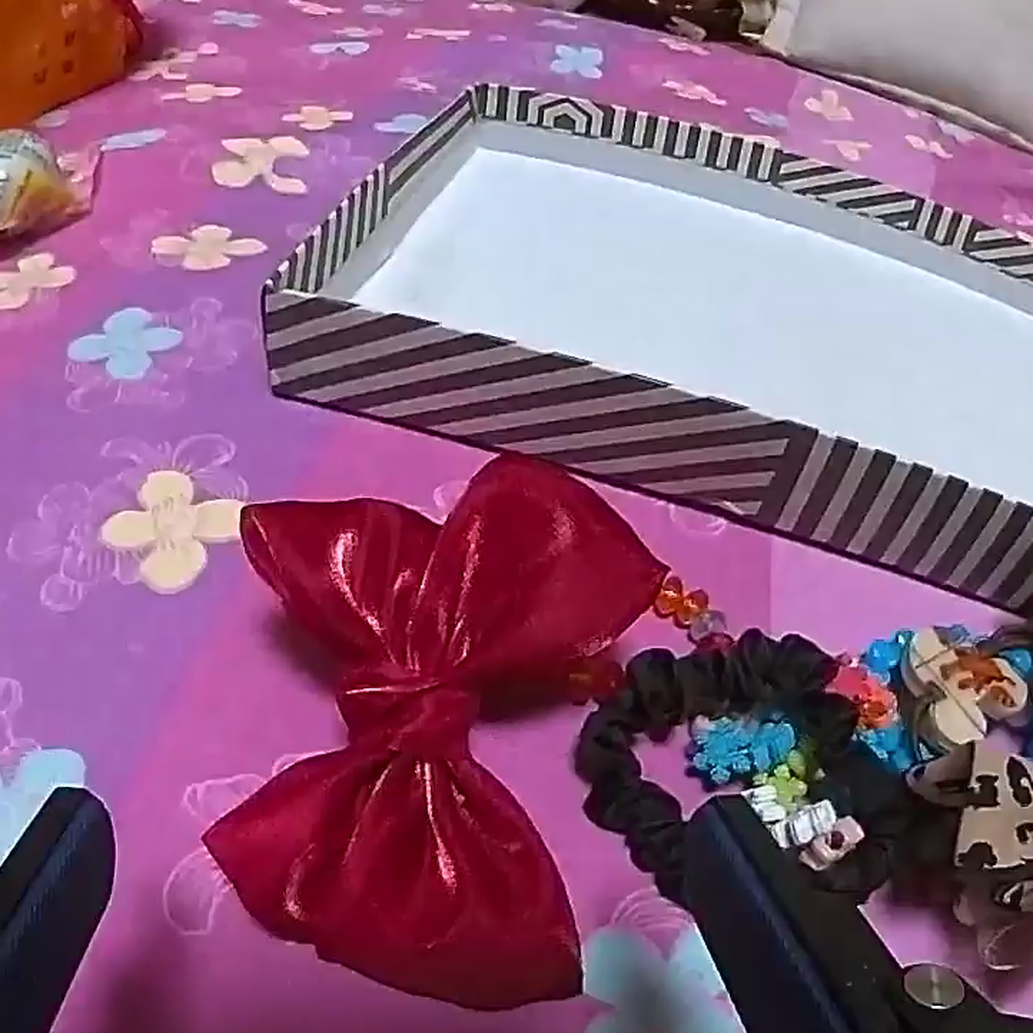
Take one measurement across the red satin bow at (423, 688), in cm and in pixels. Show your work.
Real span ≈ 9.5 cm
Edge pixels: (365, 975), (463, 496)
Apparent span = √((463 - 365)² + (975 - 496)²) = 489 px
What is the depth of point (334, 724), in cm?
18.6
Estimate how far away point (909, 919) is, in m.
0.157
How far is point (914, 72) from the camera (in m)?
0.725
